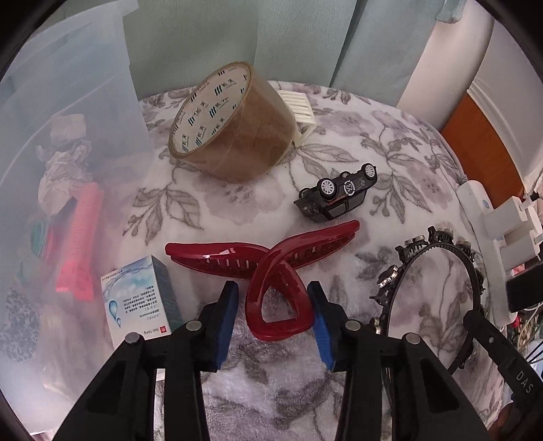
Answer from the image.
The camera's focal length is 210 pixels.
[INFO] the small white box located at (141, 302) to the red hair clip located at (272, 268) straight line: 7.8 cm
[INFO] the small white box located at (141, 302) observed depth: 9.8 cm
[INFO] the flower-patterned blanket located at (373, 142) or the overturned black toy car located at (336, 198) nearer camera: The overturned black toy car
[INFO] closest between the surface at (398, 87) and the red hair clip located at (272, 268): The red hair clip located at (272, 268)
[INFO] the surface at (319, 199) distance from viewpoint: 12.9 cm
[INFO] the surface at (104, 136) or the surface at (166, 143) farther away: The surface at (166, 143)
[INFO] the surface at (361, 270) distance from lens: 13.7 cm
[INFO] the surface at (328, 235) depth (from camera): 11.8 cm
